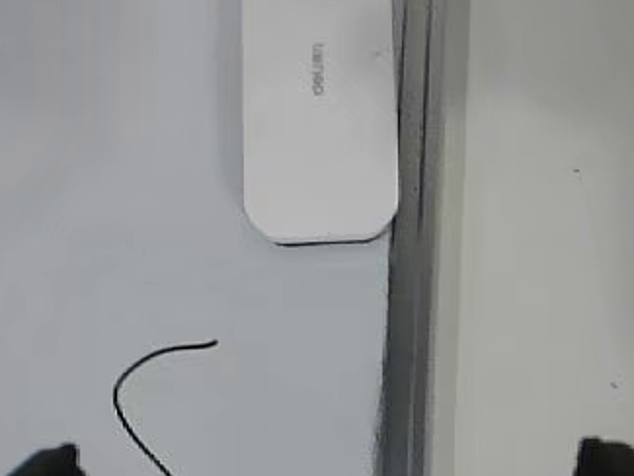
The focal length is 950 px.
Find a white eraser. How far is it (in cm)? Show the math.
Pixel: (318, 10)
Opposite edges: (244, 93), (394, 89)
Size in pixels = √((394 − 244)² + (93 − 89)²) = 150 px
True size ≈ 6.0 cm
Distance = focal length × true size ÷ size in pixels = 950 × 6.0 ÷ 150 = 38.0 cm
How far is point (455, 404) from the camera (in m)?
0.388
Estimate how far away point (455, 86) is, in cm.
42.0
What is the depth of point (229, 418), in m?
0.380
